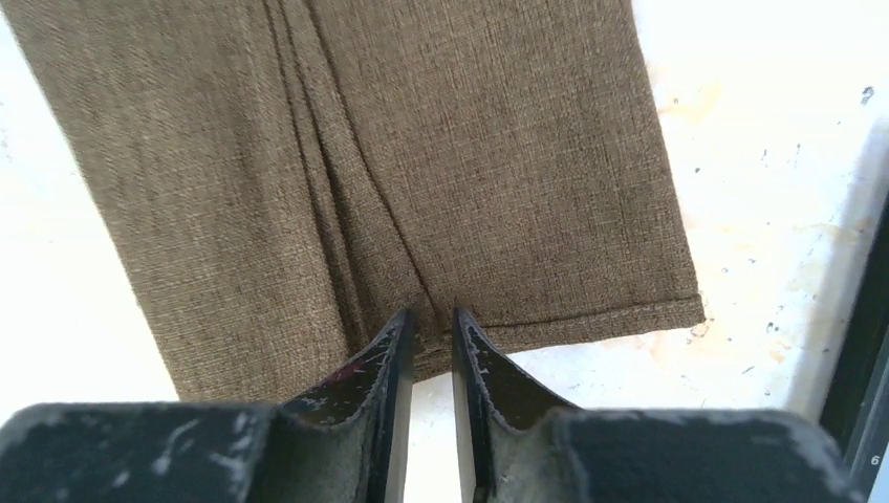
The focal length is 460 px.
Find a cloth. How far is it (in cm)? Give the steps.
Location: (360, 157)
Endpoints: (94, 200), (675, 200)
Size in the image = 675 − 94 = 581 px
Real size ≈ 18.7 cm
Depth = focal length × real size ÷ size in the image = 460 × 18.7 ÷ 581 = 14.8 cm
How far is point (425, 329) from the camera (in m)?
0.158
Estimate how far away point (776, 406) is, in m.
0.172
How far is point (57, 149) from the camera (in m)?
0.145
